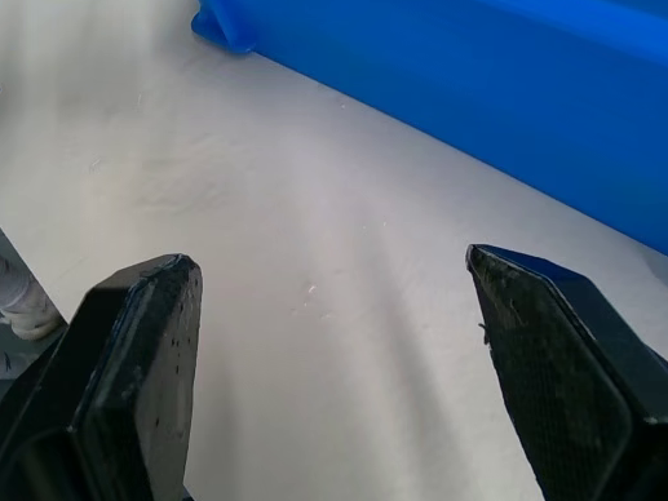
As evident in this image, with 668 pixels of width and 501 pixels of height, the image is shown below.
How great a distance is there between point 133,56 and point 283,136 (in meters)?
0.122

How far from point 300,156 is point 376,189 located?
39mm

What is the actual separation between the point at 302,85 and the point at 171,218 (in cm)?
8.6

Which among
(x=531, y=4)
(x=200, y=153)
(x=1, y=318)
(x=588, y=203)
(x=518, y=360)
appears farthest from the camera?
(x=1, y=318)

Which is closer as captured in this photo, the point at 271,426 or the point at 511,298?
the point at 511,298

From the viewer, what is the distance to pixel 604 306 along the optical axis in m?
0.068

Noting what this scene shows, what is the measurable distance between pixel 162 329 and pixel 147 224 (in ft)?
0.551

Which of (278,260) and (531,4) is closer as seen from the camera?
(531,4)

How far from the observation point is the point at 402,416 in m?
0.159

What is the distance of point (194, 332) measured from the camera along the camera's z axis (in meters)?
0.091

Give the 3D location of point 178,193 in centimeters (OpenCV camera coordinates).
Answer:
(-7.0, -2.6, 22.4)

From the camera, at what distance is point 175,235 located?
21.4cm

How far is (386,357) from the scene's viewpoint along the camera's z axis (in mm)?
168

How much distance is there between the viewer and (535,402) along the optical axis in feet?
0.248

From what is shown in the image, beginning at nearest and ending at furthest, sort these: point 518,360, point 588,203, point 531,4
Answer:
point 518,360 → point 531,4 → point 588,203

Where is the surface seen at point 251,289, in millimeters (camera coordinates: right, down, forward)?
(-32, 15, 193)

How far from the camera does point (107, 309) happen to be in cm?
6.6

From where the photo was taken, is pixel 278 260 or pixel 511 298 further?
pixel 278 260

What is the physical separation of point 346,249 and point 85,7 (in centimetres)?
26.0

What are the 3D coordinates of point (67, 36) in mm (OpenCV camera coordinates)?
(-168, -135, 303)

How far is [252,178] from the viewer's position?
8.52 inches

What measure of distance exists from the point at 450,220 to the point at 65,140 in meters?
0.207

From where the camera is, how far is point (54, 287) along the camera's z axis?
0.217m
